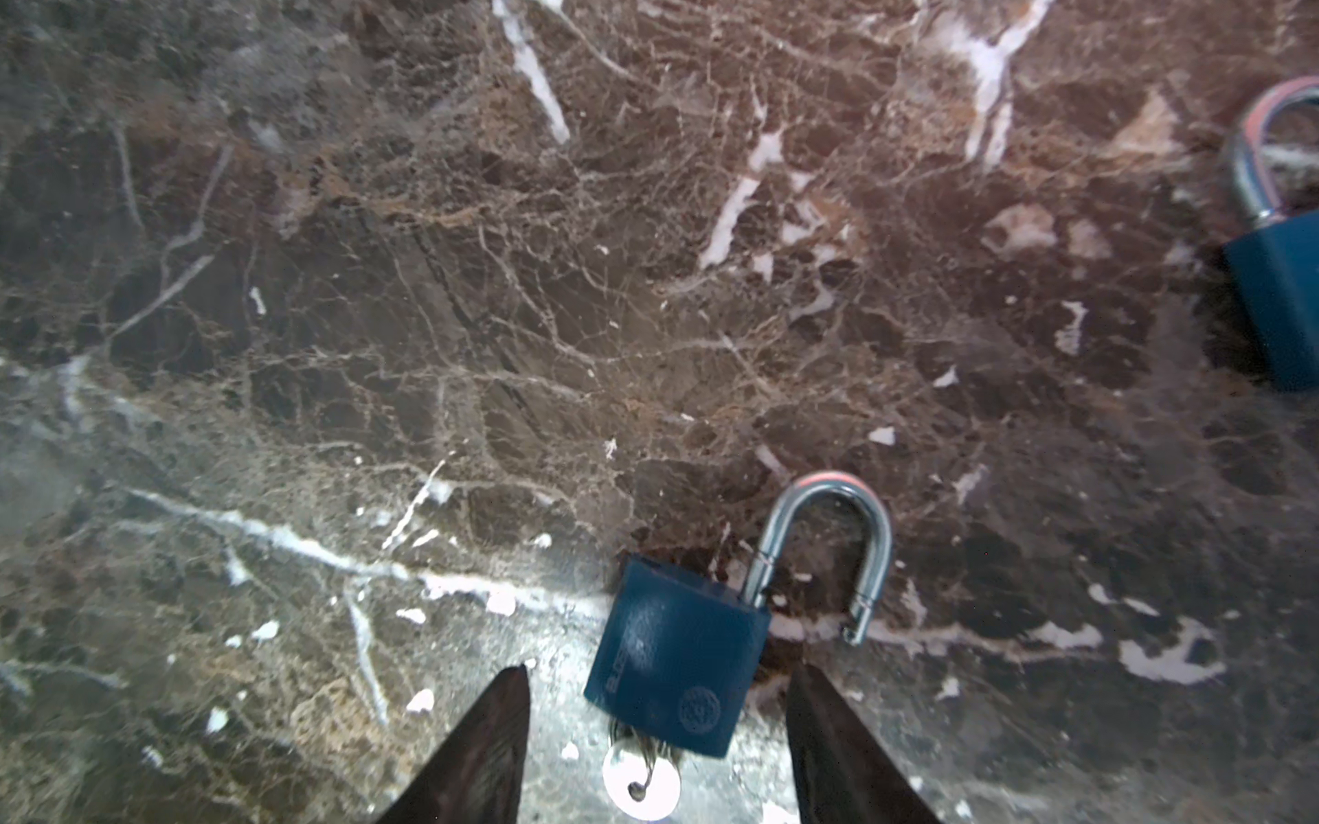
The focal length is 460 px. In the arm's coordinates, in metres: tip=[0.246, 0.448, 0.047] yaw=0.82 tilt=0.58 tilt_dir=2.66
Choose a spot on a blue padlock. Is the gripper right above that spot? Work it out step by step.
Blue padlock: pixel (680, 650)
Spot straight below the gripper: (660, 660)
Error right in the image ≈ 0.005 m
Error up in the image ≈ 0.002 m
Image right, in the arm's axes = (cos(yaw), sin(yaw)) = (cos(0.82), sin(0.82)) = (0.682, 0.731)
Image up, in the arm's axes = (-sin(yaw), cos(yaw)) = (-0.731, 0.682)
Move = error right × image right + error up × image up = 0.005 × (0.682, 0.731) + 0.002 × (-0.731, 0.682) = (0.002, 0.005) m
Target = tip + move = (0.246, 0.448) + (0.002, 0.005) = (0.248, 0.453) m
Distance to move = √(0.002² + 0.005²) = 0.005 m
Lined up (within 0.02 m)? 0.005 < 0.02, so yes
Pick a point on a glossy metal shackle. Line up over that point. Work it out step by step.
Glossy metal shackle: pixel (817, 485)
Spot straight below the gripper: (660, 660)
Error right in the image ≈ 0.039 m
Error up in the image ≈ 0.038 m
Image right, in the arm's axes = (cos(yaw), sin(yaw)) = (cos(0.82), sin(0.82)) = (0.682, 0.731)
Image up, in the arm's axes = (-sin(yaw), cos(yaw)) = (-0.731, 0.682)
Move = error right × image right + error up × image up = 0.039 × (0.682, 0.731) + 0.038 × (-0.731, 0.682) = (-0.001, 0.054) m
Target = tip + move = (0.246, 0.448) + (-0.001, 0.054) = (0.245, 0.502) m
Distance to move = √((-0.001)² + 0.054²) = 0.054 m
Lined up before the move (within 0.02 m)? 0.054 ≥ 0.02, so no
